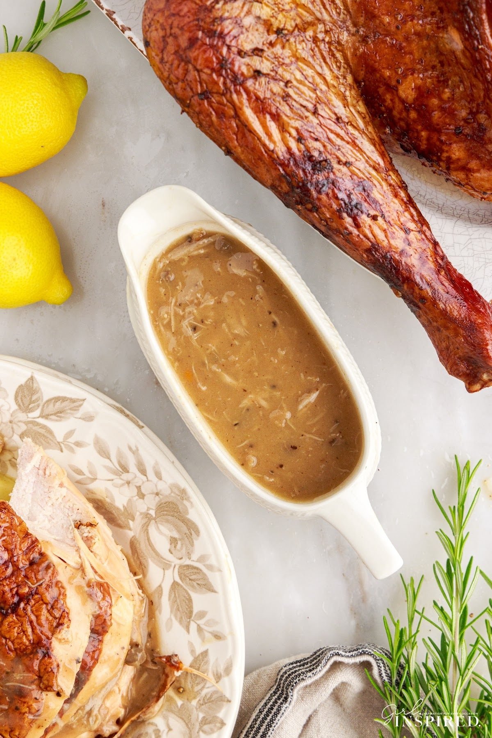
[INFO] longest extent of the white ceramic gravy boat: 8.7 inches
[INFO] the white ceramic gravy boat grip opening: 3.4 inches
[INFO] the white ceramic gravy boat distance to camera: 19.0 inches
